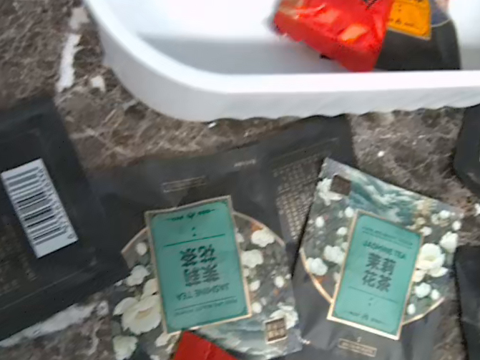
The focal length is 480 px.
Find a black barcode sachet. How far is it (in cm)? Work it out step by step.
Pixel: (32, 192)
Edge pixels: (19, 166), (58, 249)
Span in the image = sqrt((58 - 19)^2 + (249 - 166)^2) = 92 px
Real span ≈ 3.5 cm
Distance = focal length * real span / span in the image = 480 * 3.5 / 92 = 18.3 cm
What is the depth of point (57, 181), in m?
0.198
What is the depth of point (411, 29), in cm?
25.4
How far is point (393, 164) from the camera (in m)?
0.255
